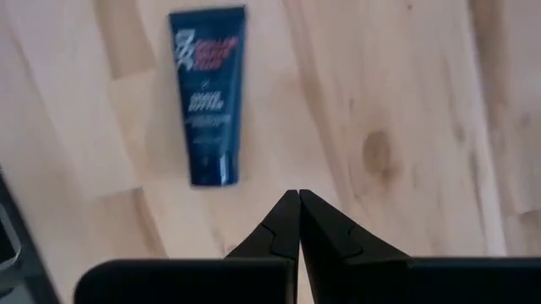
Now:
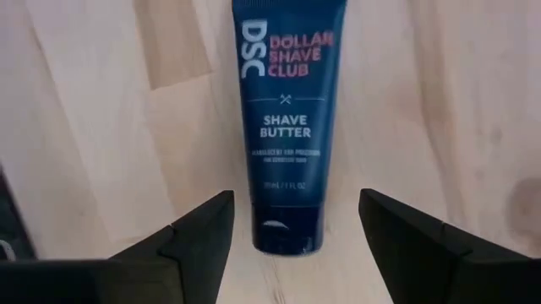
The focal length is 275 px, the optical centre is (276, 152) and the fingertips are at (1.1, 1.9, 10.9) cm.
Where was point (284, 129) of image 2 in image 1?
[205, 103]
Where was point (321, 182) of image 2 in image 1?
[232, 138]
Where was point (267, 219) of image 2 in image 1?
[197, 164]
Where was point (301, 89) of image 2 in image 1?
[216, 76]
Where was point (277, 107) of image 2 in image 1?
[200, 89]
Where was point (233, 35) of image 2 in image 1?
[171, 41]
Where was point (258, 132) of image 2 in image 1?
[188, 106]
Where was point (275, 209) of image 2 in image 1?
[202, 156]
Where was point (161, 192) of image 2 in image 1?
[124, 160]
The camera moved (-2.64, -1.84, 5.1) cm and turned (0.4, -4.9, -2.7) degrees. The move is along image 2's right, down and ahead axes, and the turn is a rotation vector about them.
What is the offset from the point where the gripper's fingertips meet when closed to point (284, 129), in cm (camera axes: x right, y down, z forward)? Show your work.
In image 1: (205, 103)
Lens distortion: small
Without the rotation = (205, 103) rotated by (-0.4, 4.9, 2.7) degrees = (232, 103)
Shift in x = 232 − 284 = -52 px
Pixels from centre = 232 − 276 = -44 px
Depth = (focal length × move right − pixels from centre × move ahead) ÷ shift = (275 × (-2.64) − (-44) × 5.1) ÷ (-52) = (-726 − (-224.4)) ÷ (-52) = -501.6 ÷ (-52) = 9.6 cm
Right of the camera = (x − centre x) × depth ÷ focal length = (284 − 276) × 9.6 ÷ 275 = 0.3 cm
Down from the camera = (y − centre y) × depth ÷ focal length = (129 − 152) × 9.6 ÷ 275 = -0.8 cm
Offset = (right, down, depth) − fingertips = (0.3, -0.8, 9.6) − (1.1, 1.9, 10.9) = (-0.8, -2.7, -1.3) cm
Is that point where the fingertips would close? no
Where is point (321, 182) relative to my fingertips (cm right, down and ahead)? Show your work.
In image 1: (232, 138)
Lens distortion: small
Without the rotation = (232, 138) rotated by (-0.4, 4.9, 2.7) degrees = (257, 139)
Shift in x = 257 − 321 = -64 px
Pixels from centre = 257 − 276 = -19 px
Depth = (focal length × move right − pixels from centre × move ahead) ÷ shift = (275 × (-2.64) − (-19) × 5.1) ÷ (-64) = (-726 − (-96.9)) ÷ (-64) = -629.1 ÷ (-64) = 9.8 cm
Right of the camera = (x − centre x) × depth ÷ focal length = (321 − 276) × 9.8 ÷ 275 = 1.6 cm
Down from the camera = (y − centre y) × depth ÷ focal length = (182 − 152) × 9.8 ÷ 275 = 1.1 cm
Offset = (right, down, depth) − fingertips = (1.6, 1.1, 9.8) − (1.1, 1.9, 10.9) = (0.5, -0.8, -1.1) cm
Is that point where the fingertips would close? maybe
